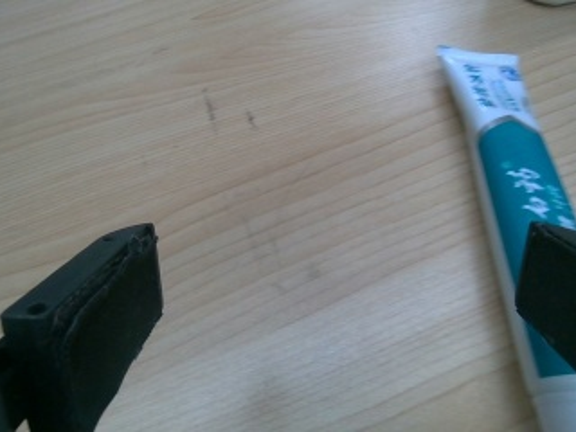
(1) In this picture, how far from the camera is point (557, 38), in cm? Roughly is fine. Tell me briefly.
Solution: Relative to the camera, point (557, 38) sits at a depth of 23 centimeters.
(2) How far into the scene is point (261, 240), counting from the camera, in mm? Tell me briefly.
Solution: Looking through the camera, point (261, 240) is about 182 millimeters away.
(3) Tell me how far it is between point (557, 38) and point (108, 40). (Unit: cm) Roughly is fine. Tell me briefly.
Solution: The direct distance between point (557, 38) and point (108, 40) works out to 30 centimeters.
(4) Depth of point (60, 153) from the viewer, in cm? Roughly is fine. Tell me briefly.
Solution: In camera coordinates, point (60, 153) has a depth of 23 centimeters.
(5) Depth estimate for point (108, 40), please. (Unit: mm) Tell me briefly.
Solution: In this image, the depth of point (108, 40) is roughly 285 millimeters.
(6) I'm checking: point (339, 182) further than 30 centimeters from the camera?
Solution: no
